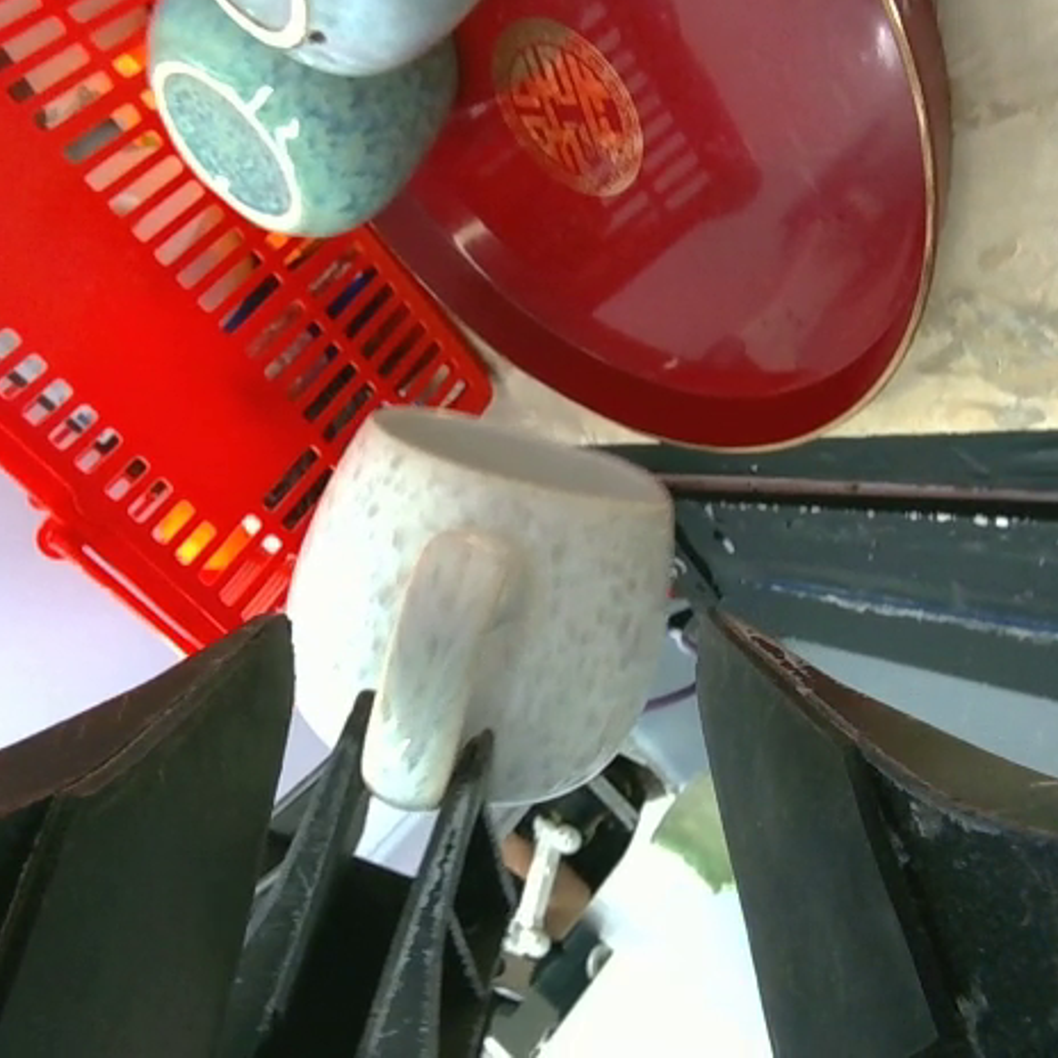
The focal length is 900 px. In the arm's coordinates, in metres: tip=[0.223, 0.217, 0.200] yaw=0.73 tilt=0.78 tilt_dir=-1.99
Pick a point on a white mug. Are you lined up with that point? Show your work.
White mug: pixel (479, 580)
Spot straight below the gripper: (1054, 35)
Error right in the image ≈ -0.010 m
Error up in the image ≈ -0.008 m
Image right, in the arm's axes = (cos(yaw), sin(yaw)) = (cos(0.73), sin(0.73)) = (0.745, 0.667)
Image up, in the arm's axes = (-sin(yaw), cos(yaw)) = (-0.667, 0.745)
Move = error right * image right + error up * image up = -0.010 * (0.745, 0.667) + (-0.008) * (-0.667, 0.745) = (-0.002, -0.013) m
Goal = tip + move = (0.223, 0.217) + (-0.002, -0.013) = (0.221, 0.204) m
Length of the move = sqrt((-0.002)^2 + (-0.013)^2) = 0.013 m
Lined up (within 0.02 m)? 0.013 < 0.02, so yes
